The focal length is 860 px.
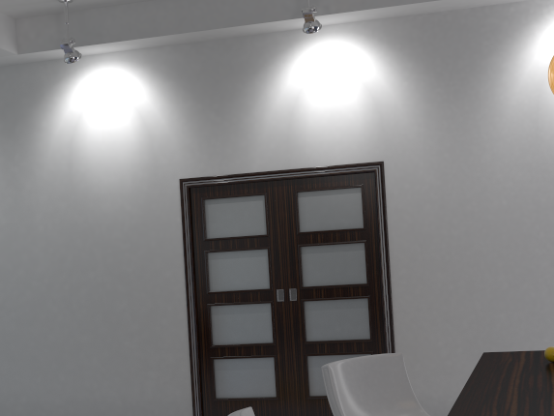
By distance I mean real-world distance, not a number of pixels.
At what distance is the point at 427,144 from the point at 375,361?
2933 mm

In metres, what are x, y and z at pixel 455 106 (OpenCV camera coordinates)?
(1.41, -0.79, 6.70)

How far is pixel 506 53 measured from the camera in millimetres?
6606

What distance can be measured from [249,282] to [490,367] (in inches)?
147

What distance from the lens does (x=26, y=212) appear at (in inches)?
307

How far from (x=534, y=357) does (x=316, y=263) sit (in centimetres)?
328

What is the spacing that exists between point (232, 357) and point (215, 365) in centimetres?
18

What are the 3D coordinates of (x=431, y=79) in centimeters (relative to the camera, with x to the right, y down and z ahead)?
(122, -101, 677)

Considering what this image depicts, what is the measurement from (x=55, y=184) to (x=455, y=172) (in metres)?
3.51

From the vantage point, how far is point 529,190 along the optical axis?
650cm

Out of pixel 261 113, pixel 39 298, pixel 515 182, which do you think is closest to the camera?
pixel 515 182

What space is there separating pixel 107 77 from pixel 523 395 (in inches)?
219

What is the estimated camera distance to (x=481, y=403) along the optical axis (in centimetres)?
276

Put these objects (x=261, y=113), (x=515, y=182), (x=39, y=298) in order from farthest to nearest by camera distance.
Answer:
(x=39, y=298)
(x=261, y=113)
(x=515, y=182)

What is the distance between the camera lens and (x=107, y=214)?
7.57 meters

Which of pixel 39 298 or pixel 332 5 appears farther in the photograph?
pixel 39 298

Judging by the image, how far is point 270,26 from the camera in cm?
700

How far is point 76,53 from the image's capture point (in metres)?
7.07

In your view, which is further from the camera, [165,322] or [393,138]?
[165,322]

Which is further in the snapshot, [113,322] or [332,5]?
[113,322]

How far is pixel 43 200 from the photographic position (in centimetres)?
776

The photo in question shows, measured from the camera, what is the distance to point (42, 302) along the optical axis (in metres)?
7.72

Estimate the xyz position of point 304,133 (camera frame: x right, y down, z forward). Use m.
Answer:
(0.23, -0.61, 7.07)
